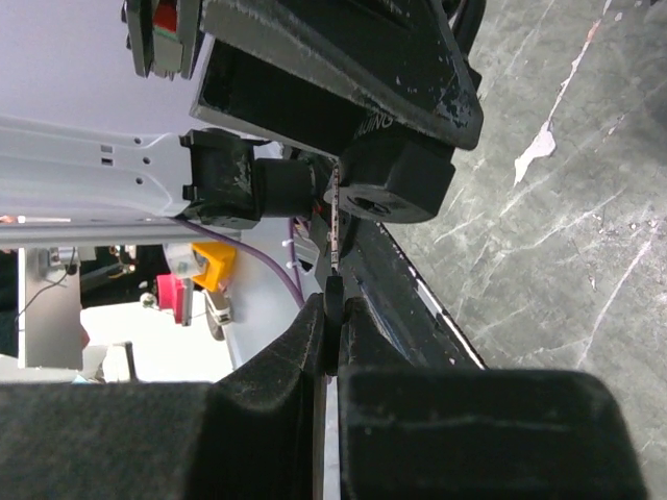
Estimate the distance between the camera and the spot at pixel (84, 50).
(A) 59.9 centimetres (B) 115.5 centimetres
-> (A)
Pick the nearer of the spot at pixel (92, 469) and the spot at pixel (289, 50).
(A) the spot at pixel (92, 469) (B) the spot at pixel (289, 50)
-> (A)
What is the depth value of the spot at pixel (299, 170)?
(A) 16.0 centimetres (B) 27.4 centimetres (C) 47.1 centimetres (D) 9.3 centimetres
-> (C)
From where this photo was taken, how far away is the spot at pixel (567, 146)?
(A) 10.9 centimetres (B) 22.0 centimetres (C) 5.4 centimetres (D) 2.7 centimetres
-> (B)
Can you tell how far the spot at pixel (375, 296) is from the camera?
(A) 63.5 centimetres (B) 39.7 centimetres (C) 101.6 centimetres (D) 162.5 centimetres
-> (B)
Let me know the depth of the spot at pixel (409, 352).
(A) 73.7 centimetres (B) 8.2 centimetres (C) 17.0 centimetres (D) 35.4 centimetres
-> (D)
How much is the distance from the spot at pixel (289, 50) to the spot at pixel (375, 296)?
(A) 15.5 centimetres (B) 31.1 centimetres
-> (B)
